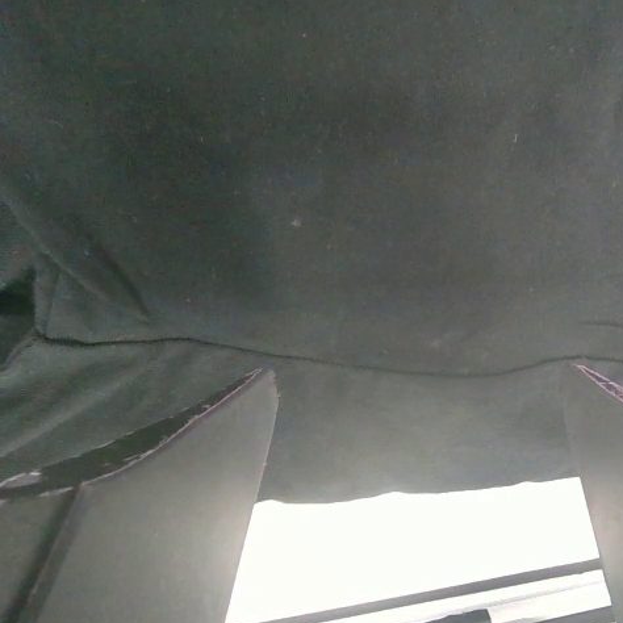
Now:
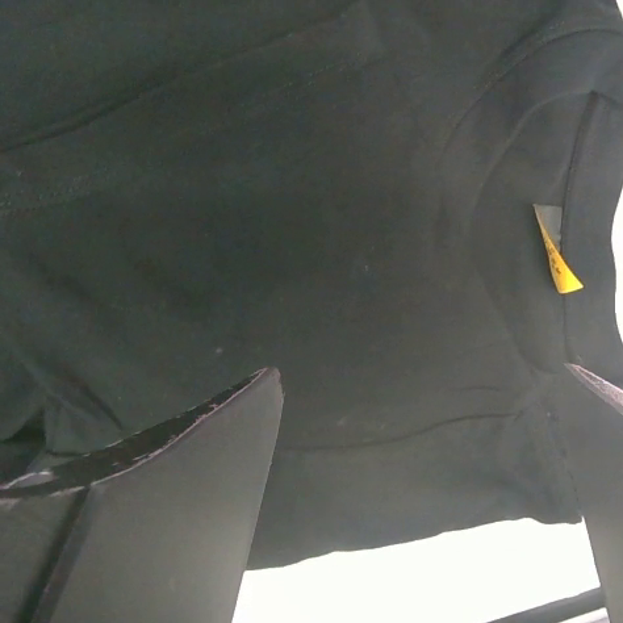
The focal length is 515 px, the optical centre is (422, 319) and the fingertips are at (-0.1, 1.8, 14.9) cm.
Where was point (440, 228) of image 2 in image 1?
out of view
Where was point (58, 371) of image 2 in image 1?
[61, 219]
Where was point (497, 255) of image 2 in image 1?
out of view
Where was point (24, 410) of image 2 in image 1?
[3, 266]
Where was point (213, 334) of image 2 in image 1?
[291, 201]
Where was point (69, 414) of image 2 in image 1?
[70, 284]
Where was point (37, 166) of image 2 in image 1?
out of view
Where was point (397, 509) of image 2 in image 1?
[477, 453]
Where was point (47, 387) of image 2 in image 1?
[41, 239]
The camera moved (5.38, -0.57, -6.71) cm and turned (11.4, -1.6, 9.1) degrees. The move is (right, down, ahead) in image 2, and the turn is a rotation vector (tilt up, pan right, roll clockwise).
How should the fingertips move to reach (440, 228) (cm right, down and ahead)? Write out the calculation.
Match in image 1: out of view, so can't triangulate
Depth ≈ 24.4 cm
Right of the camera = (x − centre x) × depth / focal length = (440 − 422) × 24.4 / 515 = 0.9 cm
Down from the camera = (y − centre y) × depth / focal length = (228 − 319) × 24.4 / 515 = -4.3 cm
Offset = (right, down, depth) − fingertips = (0.9, -4.3, 24.4) − (-0.1, 1.8, 14.9) = (1.0, -6.1, 9.5) cm
Would closing now pinch that exact spot? no
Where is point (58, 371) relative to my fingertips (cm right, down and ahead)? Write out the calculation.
Match in image 1: (61, 219)
Lens distortion: small, but the shift is too small to rely on once the turn is undone
Depth ≈ 20.3 cm
Right of the camera ≈ -14.5 cm
Down from the camera ≈ 2.1 cm
Offset = (right, down, depth) − fingertips = (-14.5, 2.1, 20.3) − (-0.1, 1.8, 14.9) = (-14.4, 0.3, 5.4) cm
Would closing now pinch that exact spot? no
